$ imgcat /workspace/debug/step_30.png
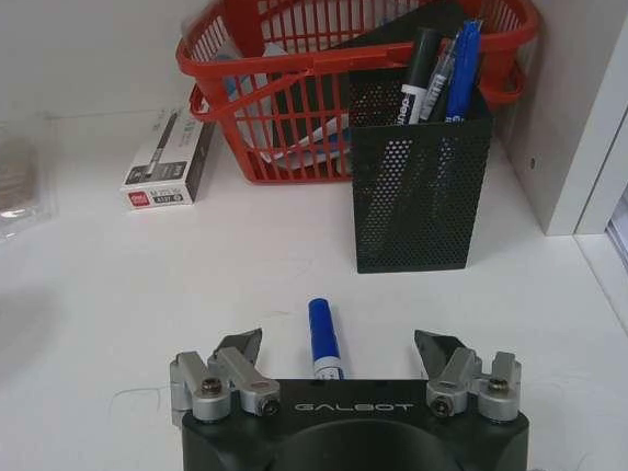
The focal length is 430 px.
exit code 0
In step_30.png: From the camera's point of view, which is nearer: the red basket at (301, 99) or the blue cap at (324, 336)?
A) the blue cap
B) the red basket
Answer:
A)
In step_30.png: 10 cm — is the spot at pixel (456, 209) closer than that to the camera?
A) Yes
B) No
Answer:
B)
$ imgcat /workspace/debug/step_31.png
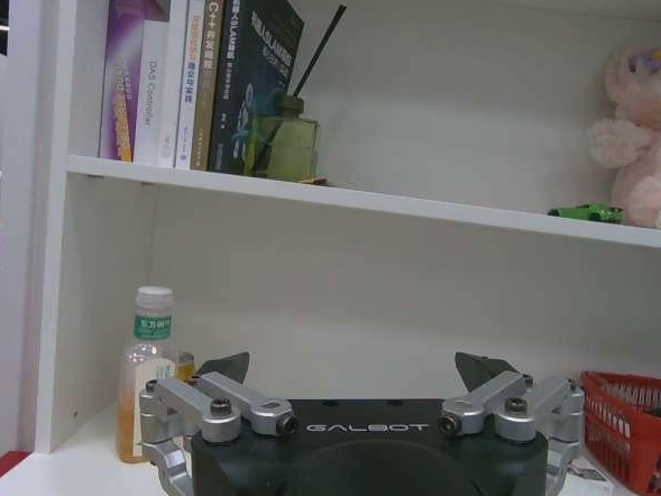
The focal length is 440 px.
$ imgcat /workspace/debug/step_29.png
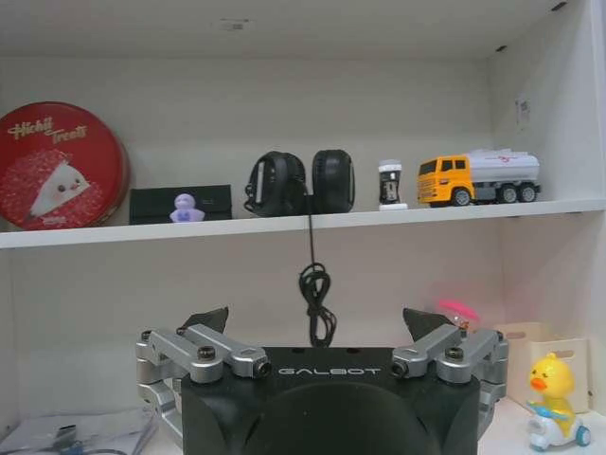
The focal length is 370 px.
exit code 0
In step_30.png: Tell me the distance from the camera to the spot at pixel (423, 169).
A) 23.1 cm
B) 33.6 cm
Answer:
A)
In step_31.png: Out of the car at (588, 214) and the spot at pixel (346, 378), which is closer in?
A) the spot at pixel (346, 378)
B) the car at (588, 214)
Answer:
B)
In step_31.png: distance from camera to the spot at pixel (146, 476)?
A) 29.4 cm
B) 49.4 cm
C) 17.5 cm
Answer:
B)
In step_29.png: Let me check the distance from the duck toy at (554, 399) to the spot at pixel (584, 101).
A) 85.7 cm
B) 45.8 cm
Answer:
B)
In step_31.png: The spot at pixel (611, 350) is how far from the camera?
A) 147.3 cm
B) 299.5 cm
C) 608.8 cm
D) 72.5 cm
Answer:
D)
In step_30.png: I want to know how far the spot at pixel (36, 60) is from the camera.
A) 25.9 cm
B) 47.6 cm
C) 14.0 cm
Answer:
B)
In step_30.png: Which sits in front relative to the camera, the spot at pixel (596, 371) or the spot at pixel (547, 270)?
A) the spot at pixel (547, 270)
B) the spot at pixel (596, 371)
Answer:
B)
